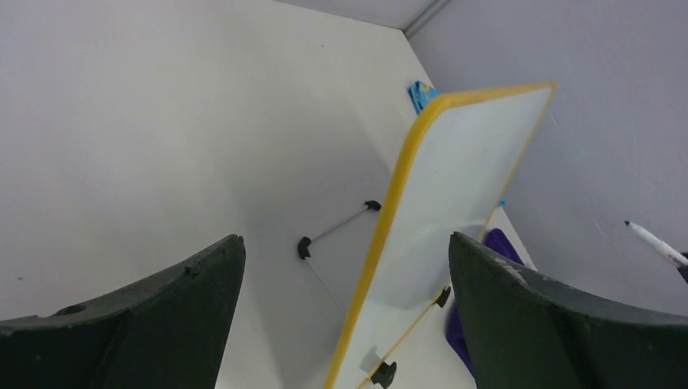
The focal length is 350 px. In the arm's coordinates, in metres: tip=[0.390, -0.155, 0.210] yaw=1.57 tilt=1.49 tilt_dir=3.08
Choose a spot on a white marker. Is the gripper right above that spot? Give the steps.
White marker: pixel (672, 258)
Going straight down, the gripper lands at: (198, 329)
Gap right in the image ≈ 0.291 m
Gap up in the image ≈ 0.046 m
Image right, in the arm's axes = (cos(yaw), sin(yaw)) = (cos(1.57), sin(1.57)) = (0.001, 1.000)
Image up, in the arm's axes = (-sin(yaw), cos(yaw)) = (-1.000, 0.001)
Move = gap right × image right + gap up × image up = 0.291 × (0.001, 1.000) + 0.046 × (-1.000, 0.001) = (-0.046, 0.291) m
New position = tip + move = (0.390, -0.155) + (-0.046, 0.291) = (0.344, 0.136) m
Length of the move = √((-0.046)² + 0.291²) = 0.295 m
Lined up (within 0.02 m)? 0.295 ≥ 0.02, so no
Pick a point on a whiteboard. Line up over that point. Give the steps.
Whiteboard: pixel (471, 133)
Going straight down, the gripper lands at: (198, 329)
Gap right in the image ≈ 0.072 m
Gap up in the image ≈ 0.080 m
Image right, in the arm's axes = (cos(yaw), sin(yaw)) = (cos(1.57), sin(1.57)) = (0.001, 1.000)
Image up, in the arm's axes = (-sin(yaw), cos(yaw)) = (-1.000, 0.001)
Move = gap right × image right + gap up × image up = 0.072 × (0.001, 1.000) + 0.080 × (-1.000, 0.001) = (-0.080, 0.072) m
New position = tip + move = (0.390, -0.155) + (-0.080, 0.072) = (0.310, -0.083) m
Length of the move = √((-0.080)² + 0.072²) = 0.108 m
Lined up already (within 0.02 m)? 0.108 ≥ 0.02, so no
